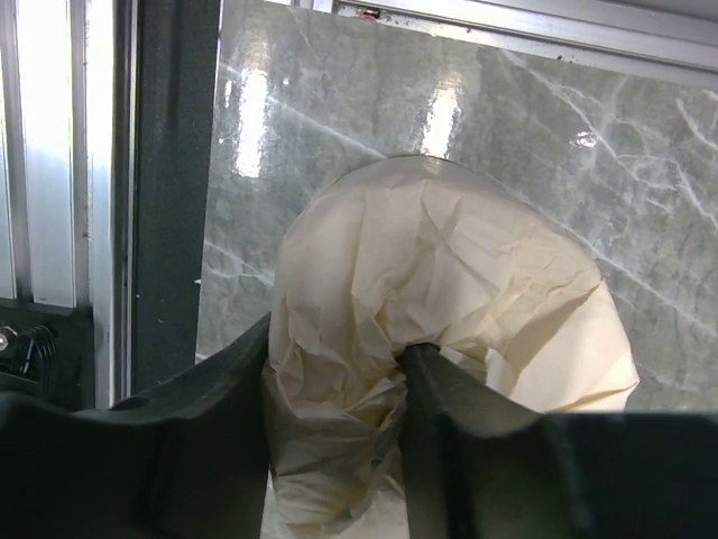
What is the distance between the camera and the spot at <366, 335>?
10.4 centimetres.
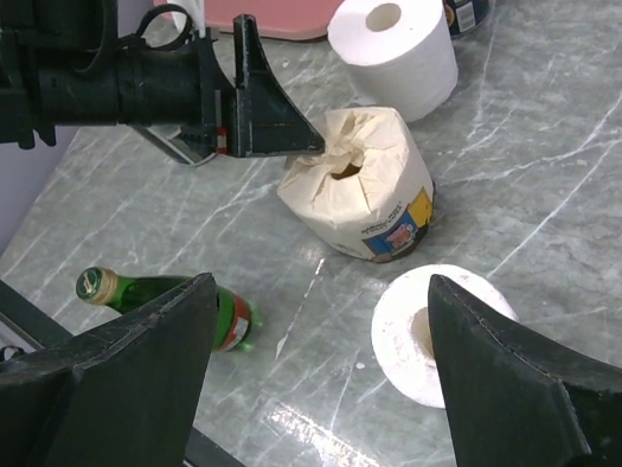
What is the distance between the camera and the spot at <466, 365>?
10.3 centimetres.
